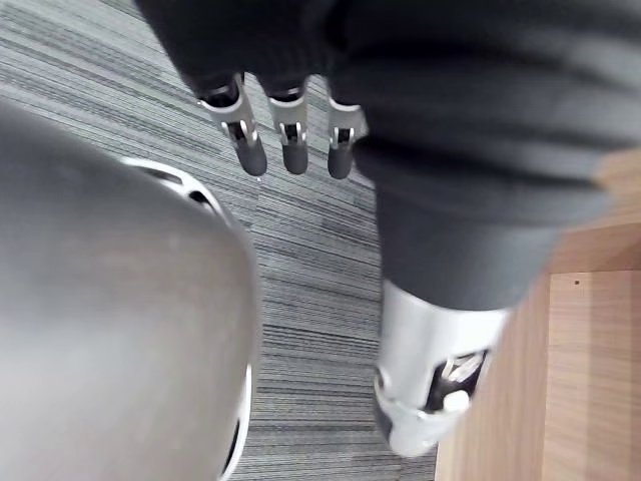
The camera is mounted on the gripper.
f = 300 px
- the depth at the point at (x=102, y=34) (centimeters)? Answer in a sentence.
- The point at (x=102, y=34) has a depth from the camera of 54.3 cm.
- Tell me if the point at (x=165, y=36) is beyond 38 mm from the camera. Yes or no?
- yes
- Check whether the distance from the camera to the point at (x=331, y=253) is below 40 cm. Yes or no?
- no
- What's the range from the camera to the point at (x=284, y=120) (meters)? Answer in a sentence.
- From the viewpoint of this photo, the point at (x=284, y=120) is 0.162 m away.
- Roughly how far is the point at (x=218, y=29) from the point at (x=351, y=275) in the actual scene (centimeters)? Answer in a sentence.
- Measured point to point, the point at (x=218, y=29) and the point at (x=351, y=275) are 66.8 cm apart.
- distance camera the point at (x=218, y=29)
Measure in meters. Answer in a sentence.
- Measured from the camera, the point at (x=218, y=29) is 0.071 m away.
